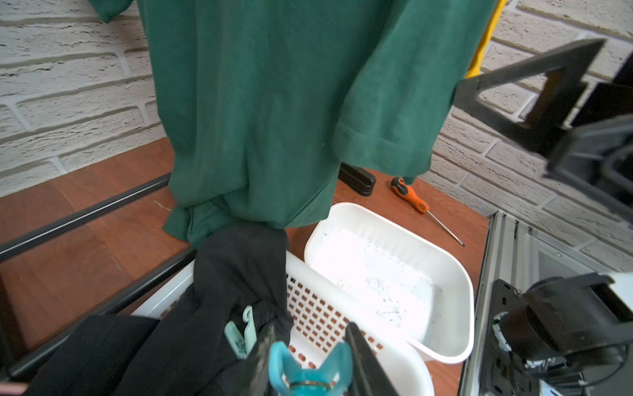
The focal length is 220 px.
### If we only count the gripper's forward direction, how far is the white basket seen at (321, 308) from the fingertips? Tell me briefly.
That'd be 11.8 centimeters.

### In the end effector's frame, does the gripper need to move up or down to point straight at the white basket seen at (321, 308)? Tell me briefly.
Move down.

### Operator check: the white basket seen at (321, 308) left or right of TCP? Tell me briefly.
Right, I think.

